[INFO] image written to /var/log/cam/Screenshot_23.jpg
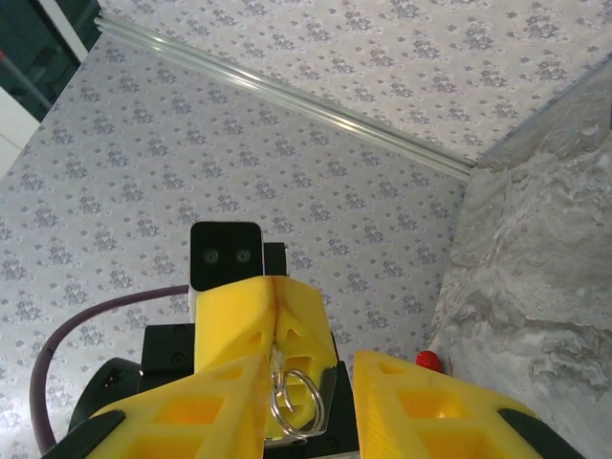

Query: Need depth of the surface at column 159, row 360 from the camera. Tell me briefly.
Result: Maybe 175 mm.
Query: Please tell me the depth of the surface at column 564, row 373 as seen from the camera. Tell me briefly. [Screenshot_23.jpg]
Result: Looks like 393 mm.
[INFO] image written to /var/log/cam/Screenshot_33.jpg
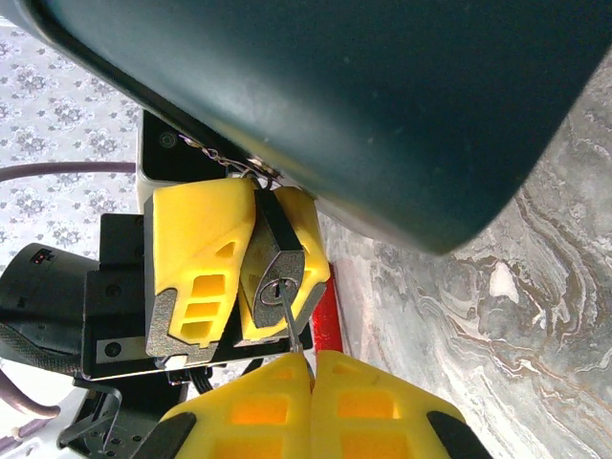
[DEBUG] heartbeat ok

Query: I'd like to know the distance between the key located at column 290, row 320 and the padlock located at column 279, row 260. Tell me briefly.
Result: Around 24 mm, point to point.
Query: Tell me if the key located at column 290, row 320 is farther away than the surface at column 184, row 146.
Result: No.
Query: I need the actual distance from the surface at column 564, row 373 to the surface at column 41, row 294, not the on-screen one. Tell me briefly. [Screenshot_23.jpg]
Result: About 853 mm, straight-line.
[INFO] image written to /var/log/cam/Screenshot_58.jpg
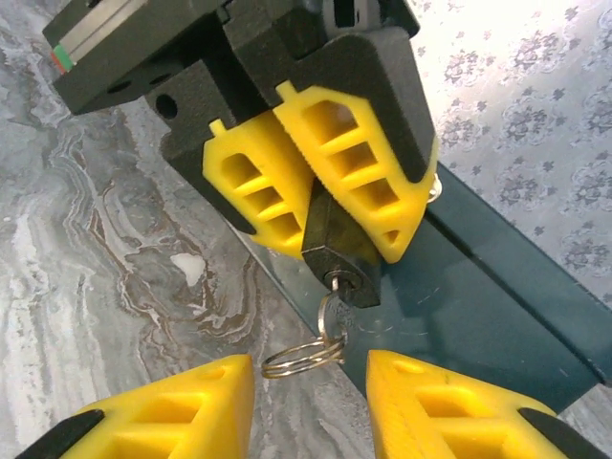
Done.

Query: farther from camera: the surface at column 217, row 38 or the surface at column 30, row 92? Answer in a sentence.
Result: The more distant is the surface at column 30, row 92.
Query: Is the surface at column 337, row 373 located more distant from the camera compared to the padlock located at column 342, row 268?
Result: Yes.
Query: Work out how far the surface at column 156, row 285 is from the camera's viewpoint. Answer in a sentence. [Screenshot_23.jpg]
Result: It's about 748 mm away.
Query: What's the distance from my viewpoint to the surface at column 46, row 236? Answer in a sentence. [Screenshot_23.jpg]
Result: It's roughly 745 mm from the lens.
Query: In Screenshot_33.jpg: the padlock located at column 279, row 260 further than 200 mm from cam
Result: No.
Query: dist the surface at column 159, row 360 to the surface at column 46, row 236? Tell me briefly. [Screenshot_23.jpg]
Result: Around 732 mm, point to point.
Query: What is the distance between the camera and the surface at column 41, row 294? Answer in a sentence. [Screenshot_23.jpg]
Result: It's roughly 716 mm from the lens.
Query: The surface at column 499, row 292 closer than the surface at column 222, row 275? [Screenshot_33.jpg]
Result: No.
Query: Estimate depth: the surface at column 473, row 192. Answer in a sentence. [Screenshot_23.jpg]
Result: The camera is 794 mm from the surface at column 473, row 192.
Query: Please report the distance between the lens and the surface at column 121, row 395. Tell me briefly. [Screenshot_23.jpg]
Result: Estimated at 225 mm.
